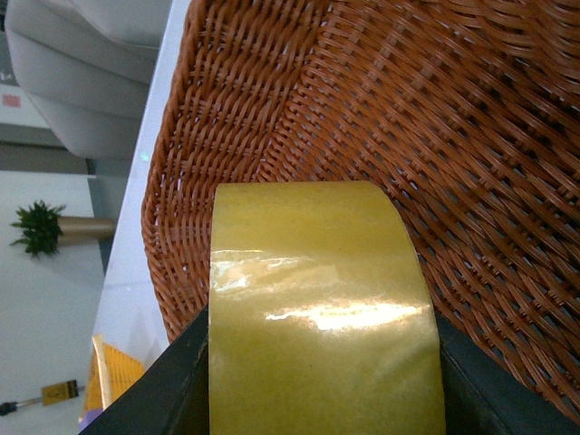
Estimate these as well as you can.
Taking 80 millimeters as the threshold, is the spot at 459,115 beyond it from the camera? yes
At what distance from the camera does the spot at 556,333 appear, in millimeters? 110 millimeters
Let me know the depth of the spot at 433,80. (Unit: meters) 0.139 meters
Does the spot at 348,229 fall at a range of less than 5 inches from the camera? yes
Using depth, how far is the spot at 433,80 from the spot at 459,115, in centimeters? 1.9 centimeters
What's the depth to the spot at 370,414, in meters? 0.072 meters
